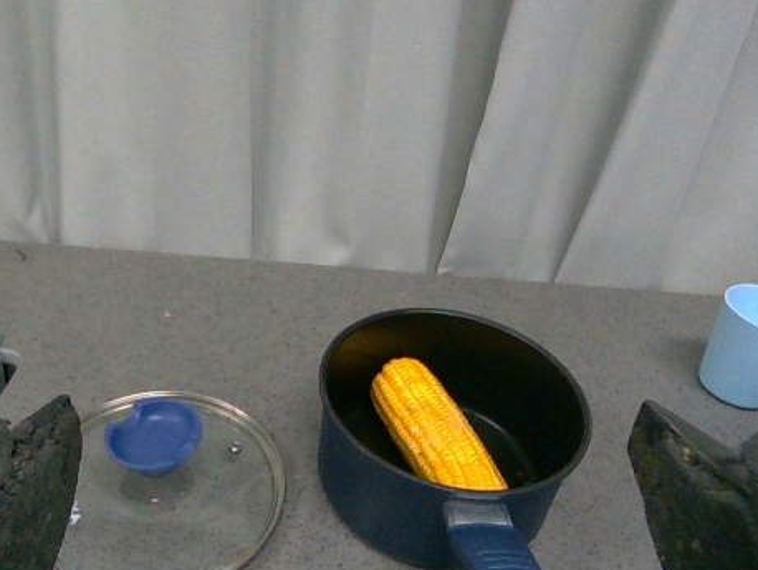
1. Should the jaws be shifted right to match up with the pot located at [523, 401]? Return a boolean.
True
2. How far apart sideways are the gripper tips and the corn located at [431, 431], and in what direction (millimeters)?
Right 81 millimeters.
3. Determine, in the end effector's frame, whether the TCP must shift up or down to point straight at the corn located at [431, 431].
Down.
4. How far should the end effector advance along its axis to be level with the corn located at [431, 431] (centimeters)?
24.5 centimeters.
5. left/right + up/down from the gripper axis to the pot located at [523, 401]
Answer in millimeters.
Right 157 millimeters, down 230 millimeters.
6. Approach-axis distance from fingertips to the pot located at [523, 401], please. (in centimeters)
29.0 centimeters.
